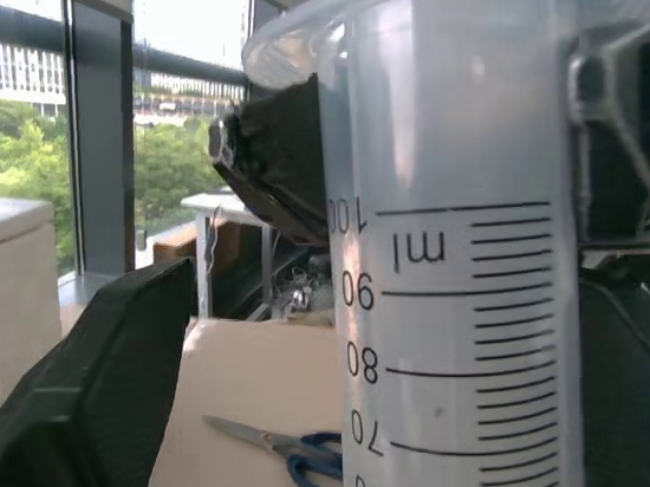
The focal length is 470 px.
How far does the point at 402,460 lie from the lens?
7.9cm

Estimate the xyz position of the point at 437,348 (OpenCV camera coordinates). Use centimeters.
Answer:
(1.7, 1.6, 7.2)

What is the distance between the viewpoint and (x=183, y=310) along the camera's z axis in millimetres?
89

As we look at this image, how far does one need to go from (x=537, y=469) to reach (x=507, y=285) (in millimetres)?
31

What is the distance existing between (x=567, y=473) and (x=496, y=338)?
2.8 cm

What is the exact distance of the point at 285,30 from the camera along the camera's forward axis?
82 mm

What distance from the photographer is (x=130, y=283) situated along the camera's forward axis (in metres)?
0.077

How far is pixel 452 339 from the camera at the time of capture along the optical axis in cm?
7.1

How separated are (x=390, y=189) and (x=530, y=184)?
0.070 ft

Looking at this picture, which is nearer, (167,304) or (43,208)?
(167,304)

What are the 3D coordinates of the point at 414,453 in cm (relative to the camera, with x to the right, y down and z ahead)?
(1.5, 3.5, 7.7)

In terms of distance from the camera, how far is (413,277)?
73mm

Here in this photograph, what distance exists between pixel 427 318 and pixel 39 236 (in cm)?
40.0

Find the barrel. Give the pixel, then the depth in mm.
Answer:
(456, 317), 72 mm

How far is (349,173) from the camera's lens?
3.04 inches

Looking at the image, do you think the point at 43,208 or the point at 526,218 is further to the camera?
the point at 43,208

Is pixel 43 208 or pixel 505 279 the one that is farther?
pixel 43 208

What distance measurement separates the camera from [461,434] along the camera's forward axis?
0.239ft
